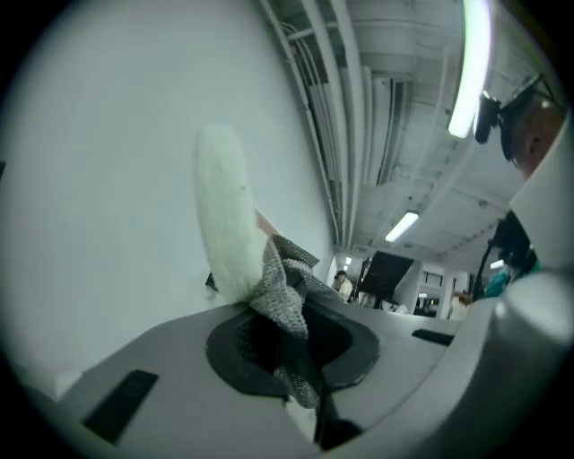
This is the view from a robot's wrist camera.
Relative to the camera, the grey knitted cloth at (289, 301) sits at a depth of 7.8 cm.
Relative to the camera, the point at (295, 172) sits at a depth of 121.0 cm.
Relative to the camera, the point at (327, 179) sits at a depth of 179.3 cm.
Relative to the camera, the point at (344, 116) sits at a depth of 92.0 cm.
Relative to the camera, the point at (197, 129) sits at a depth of 42.0 cm.
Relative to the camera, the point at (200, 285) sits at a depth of 59.8 cm.
